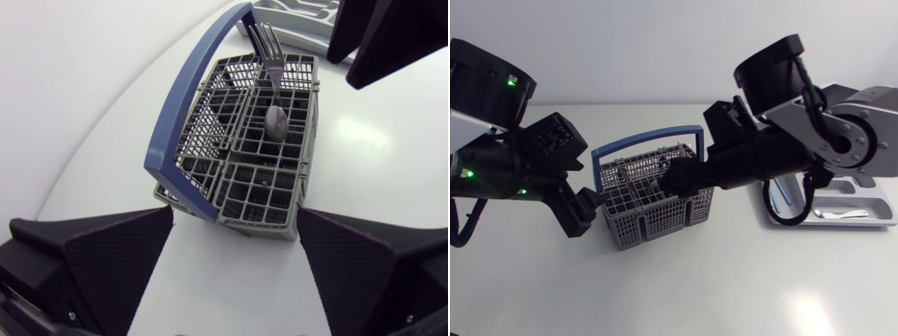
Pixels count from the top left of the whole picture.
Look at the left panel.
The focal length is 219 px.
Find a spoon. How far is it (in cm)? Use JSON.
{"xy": [276, 122], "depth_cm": 20.7}
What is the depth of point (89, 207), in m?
0.42
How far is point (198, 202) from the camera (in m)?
0.17
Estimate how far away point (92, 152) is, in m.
0.51
